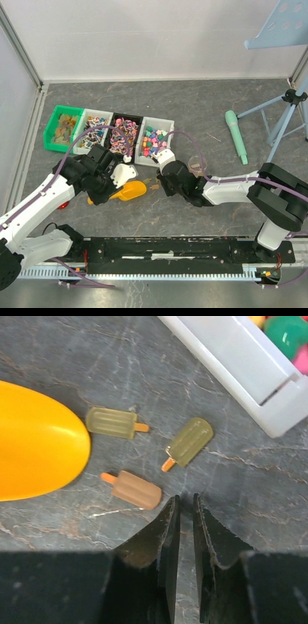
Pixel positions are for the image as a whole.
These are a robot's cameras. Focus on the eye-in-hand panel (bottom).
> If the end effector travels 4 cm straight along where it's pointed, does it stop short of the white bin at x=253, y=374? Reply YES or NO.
NO
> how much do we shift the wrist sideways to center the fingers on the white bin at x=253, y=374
2.8 cm right
